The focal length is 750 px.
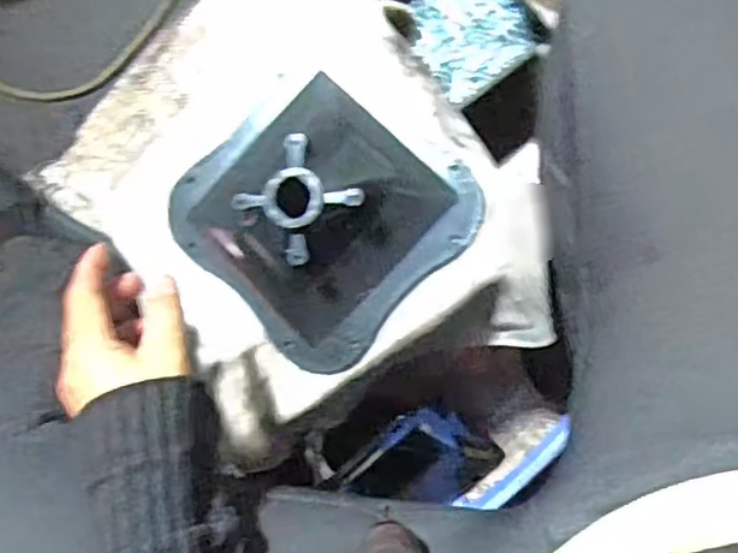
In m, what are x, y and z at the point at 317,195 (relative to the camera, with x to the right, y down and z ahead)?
(-0.032, -0.051, 0.469)

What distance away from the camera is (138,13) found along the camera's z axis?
0.834m

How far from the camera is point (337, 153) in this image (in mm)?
529

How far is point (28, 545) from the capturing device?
1.298 feet

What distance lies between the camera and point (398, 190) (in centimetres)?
51.7

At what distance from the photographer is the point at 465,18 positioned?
0.692 meters

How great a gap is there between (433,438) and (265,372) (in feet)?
0.848

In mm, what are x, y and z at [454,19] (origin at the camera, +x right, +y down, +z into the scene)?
(80, -239, 695)

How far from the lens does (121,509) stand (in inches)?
14.39

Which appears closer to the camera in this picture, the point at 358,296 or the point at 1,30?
the point at 358,296

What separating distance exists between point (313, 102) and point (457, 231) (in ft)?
0.461

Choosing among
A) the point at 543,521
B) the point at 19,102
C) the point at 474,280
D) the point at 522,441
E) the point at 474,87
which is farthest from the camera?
the point at 19,102

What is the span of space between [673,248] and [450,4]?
0.400 m

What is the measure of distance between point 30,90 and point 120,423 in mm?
627

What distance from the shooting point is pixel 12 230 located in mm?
810

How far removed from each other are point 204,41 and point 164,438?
56.5 centimetres

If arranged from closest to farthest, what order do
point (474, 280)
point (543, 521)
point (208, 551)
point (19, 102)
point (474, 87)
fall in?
point (208, 551) → point (543, 521) → point (474, 280) → point (474, 87) → point (19, 102)

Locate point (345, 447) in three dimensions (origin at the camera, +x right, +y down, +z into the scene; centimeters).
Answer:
(-2.3, 16.7, 72.9)

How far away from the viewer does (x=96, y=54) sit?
84.8cm

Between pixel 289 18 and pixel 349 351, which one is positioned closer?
pixel 349 351

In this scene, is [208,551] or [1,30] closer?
[208,551]

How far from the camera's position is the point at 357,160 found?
0.524 metres

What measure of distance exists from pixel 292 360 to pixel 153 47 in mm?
471
